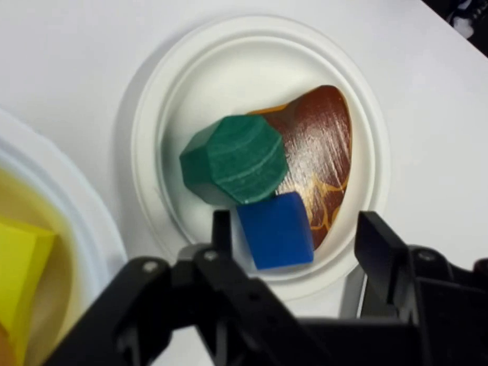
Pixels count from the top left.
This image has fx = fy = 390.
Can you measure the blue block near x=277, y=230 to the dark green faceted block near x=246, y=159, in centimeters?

5 centimeters

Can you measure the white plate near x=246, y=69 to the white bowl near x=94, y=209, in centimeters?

12 centimeters

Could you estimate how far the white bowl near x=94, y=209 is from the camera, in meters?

0.13 meters

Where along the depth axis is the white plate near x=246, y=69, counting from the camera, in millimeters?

206 millimeters

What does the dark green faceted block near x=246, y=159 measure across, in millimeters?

52 millimeters

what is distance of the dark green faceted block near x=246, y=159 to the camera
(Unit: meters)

0.17 meters

